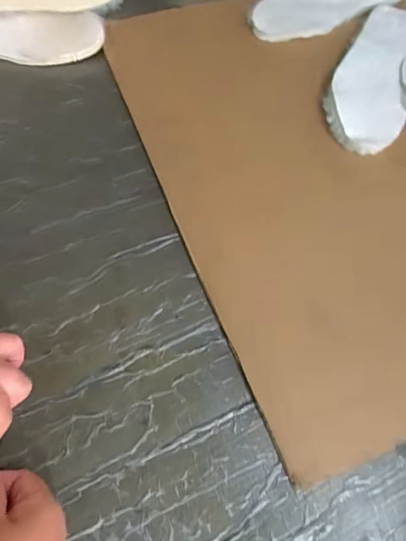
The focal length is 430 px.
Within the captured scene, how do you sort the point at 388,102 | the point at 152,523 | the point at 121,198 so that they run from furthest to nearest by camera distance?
the point at 388,102 > the point at 121,198 > the point at 152,523

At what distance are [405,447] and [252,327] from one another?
167 mm

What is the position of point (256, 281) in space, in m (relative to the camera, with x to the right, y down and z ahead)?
(0.057, 0.011, 0.471)

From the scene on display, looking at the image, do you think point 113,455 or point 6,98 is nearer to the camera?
point 113,455

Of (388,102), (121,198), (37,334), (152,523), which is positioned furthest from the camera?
(388,102)

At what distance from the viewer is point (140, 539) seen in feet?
1.14

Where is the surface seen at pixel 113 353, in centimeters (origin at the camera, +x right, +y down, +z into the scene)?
(-8.2, 7.5, 40.0)

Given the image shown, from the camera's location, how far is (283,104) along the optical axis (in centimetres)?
52.7

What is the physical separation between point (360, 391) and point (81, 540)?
0.857 feet

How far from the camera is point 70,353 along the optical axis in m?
0.40

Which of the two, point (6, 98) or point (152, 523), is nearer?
point (152, 523)

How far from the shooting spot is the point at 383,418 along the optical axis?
395mm

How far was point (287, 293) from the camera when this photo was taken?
46.4 centimetres

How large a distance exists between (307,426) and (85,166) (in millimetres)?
348

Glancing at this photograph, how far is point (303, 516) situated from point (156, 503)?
0.388 ft

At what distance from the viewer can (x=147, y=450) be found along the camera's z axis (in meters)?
0.37

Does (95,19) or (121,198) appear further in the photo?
(95,19)

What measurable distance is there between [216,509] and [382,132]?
1.395ft

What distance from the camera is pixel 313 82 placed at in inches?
21.08

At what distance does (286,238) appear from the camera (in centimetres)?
49.8

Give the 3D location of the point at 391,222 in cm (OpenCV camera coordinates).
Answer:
(21.4, -5.5, 49.1)

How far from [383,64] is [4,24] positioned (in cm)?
47.8

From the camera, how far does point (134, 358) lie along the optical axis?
401mm
